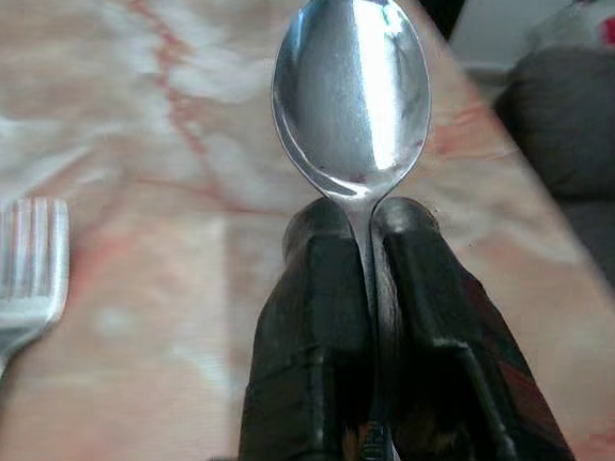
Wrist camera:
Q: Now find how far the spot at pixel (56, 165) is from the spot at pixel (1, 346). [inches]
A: Somewhere around 3.4 inches.
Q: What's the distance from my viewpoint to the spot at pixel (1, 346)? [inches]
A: I'd estimate 5.4 inches.
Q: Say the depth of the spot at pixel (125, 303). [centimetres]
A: I'd say 15.7 centimetres.
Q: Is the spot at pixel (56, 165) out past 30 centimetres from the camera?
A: no
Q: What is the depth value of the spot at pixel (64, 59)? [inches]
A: 9.3 inches from the camera.
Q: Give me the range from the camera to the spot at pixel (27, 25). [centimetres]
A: It's 25.0 centimetres away.
